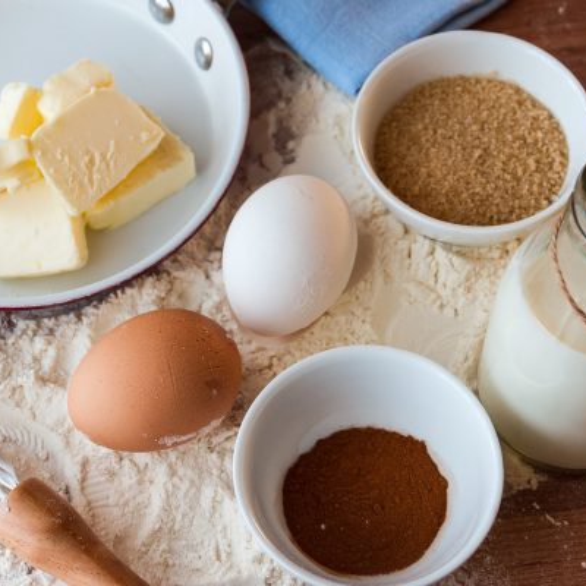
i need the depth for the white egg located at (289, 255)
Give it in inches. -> Around 21.8 inches.
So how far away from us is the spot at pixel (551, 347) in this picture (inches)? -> Around 19.8 inches.
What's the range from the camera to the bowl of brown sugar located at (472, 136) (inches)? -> Around 23.9 inches.
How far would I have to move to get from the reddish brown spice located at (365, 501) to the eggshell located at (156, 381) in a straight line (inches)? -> Around 3.1 inches.
